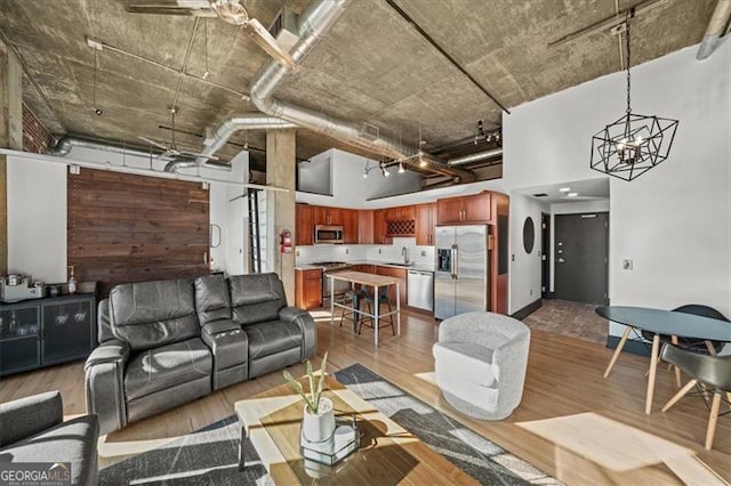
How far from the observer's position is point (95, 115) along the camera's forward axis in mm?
4848

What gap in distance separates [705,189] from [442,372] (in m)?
3.76

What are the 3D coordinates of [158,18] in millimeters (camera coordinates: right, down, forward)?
(-2131, -2307, 2770)

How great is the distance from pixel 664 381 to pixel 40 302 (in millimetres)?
7152

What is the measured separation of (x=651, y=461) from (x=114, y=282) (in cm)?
775

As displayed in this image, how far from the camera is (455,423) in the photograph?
228 centimetres

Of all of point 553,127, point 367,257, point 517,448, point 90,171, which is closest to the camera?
point 517,448

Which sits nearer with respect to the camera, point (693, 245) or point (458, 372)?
point (458, 372)

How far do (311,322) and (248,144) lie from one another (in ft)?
16.0

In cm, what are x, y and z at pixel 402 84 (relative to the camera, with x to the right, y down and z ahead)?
(55, -234, 398)

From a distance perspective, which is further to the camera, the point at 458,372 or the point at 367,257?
the point at 367,257

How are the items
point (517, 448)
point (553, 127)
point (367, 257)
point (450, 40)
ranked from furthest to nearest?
point (367, 257)
point (553, 127)
point (450, 40)
point (517, 448)

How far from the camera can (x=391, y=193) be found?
26.2 ft

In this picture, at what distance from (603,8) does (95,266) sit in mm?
8312

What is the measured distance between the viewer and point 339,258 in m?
7.31

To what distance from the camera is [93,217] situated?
5.05m

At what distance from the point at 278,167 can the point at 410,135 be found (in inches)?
112

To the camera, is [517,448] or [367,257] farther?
[367,257]

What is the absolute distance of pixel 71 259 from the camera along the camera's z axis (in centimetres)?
481

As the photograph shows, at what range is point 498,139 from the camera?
5539 mm

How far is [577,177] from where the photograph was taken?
13.3 feet

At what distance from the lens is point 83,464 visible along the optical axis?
131 cm

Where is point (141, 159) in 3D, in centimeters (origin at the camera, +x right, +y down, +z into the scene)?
(-535, -200, 643)
